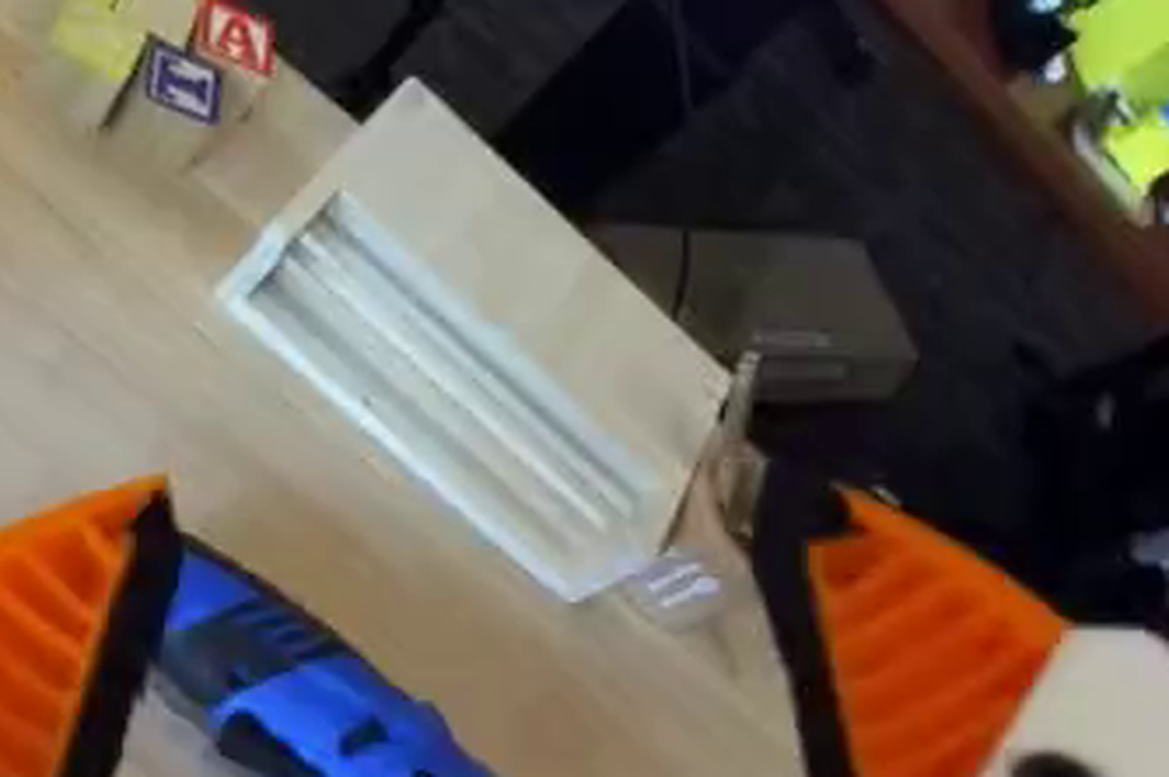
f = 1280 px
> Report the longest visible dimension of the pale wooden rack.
about 0.185 meters
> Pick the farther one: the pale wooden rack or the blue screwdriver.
the pale wooden rack
